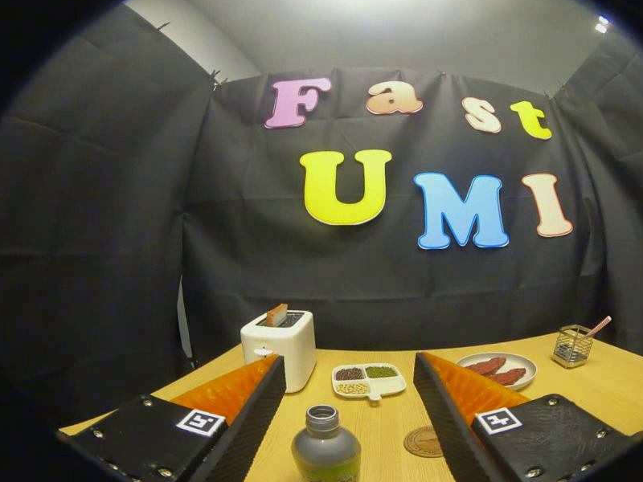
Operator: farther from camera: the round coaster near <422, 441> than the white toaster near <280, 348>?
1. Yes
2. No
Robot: 2
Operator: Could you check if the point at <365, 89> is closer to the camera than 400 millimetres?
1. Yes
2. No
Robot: 2
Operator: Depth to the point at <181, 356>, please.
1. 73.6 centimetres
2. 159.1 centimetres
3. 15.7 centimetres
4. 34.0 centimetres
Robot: 1
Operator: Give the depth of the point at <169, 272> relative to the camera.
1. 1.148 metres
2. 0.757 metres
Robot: 2
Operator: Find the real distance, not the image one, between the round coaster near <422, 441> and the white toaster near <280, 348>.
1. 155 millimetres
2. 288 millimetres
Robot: 2
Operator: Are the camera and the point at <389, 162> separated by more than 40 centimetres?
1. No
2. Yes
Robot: 2
